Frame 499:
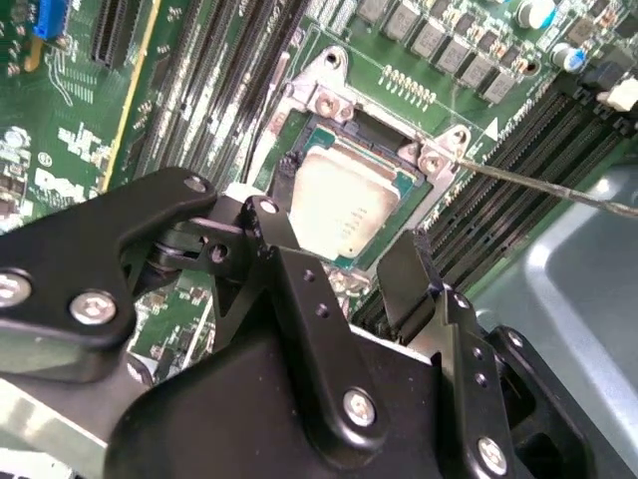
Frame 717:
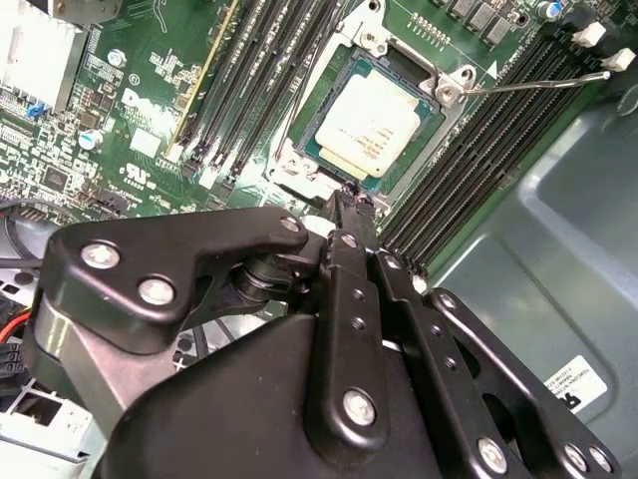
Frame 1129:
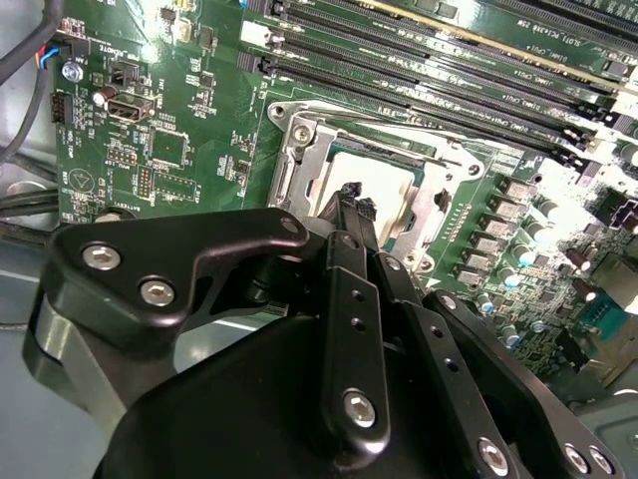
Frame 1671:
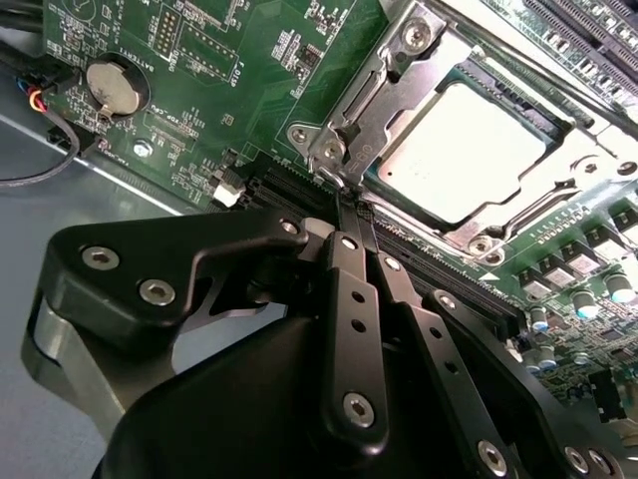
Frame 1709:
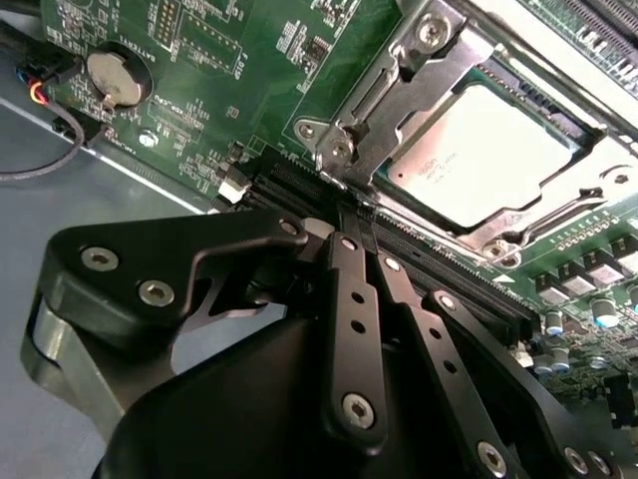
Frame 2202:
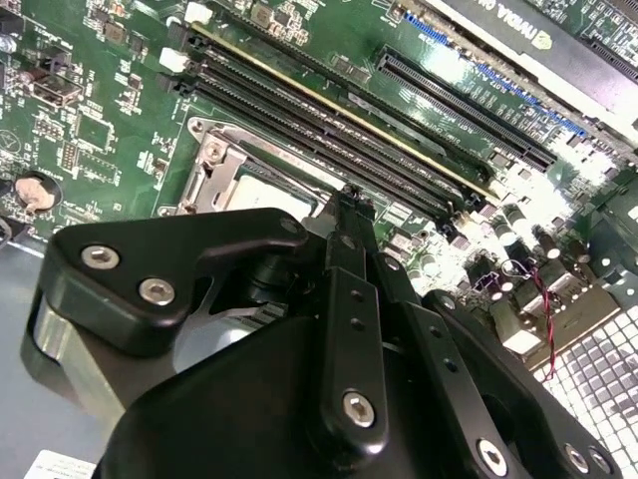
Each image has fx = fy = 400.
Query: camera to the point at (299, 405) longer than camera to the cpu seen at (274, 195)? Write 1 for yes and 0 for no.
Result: 0
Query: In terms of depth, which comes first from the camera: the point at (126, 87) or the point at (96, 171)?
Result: The closer one is the point at (126, 87).
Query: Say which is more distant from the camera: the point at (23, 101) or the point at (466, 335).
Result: The more distant is the point at (23, 101).
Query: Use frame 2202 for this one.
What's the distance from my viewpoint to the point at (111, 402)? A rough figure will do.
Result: It's roughly 6 cm from the lens.
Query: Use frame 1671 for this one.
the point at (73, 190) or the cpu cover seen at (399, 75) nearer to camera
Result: The cpu cover seen at (399, 75) is closest.
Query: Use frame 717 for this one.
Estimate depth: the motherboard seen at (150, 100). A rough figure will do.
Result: That's 20 cm.
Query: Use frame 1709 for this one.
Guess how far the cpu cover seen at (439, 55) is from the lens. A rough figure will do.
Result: 10 cm from the camera.
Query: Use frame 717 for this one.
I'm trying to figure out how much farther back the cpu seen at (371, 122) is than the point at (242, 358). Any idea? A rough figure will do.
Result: Around 13 cm, I think.
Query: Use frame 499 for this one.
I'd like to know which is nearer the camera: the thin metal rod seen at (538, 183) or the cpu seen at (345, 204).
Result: I'd say the thin metal rod.
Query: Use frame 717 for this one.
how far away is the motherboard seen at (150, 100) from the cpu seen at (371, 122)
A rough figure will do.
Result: It comes to 11 cm.
